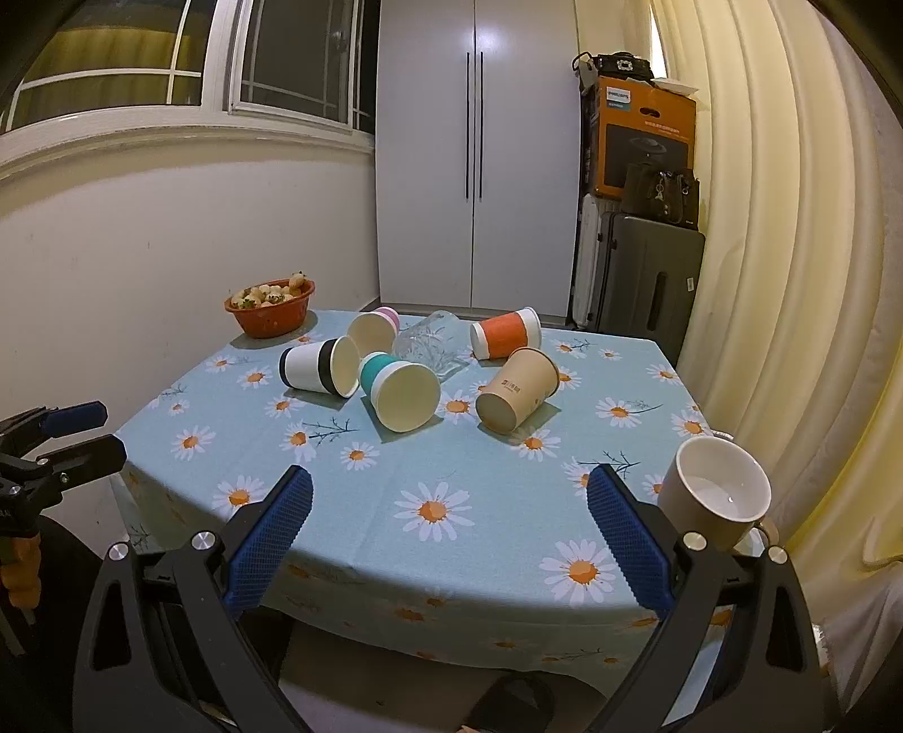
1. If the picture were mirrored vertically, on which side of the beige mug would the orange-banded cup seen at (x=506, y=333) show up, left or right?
left
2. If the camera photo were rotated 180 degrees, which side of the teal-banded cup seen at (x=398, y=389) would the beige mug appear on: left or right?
left
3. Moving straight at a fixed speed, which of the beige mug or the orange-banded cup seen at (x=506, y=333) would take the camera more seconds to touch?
the orange-banded cup
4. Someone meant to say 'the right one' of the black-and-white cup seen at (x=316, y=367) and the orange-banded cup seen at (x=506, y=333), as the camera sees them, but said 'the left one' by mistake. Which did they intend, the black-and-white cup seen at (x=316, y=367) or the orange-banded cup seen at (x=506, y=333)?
the orange-banded cup
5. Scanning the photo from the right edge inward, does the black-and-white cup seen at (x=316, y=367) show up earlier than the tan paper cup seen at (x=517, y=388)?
no
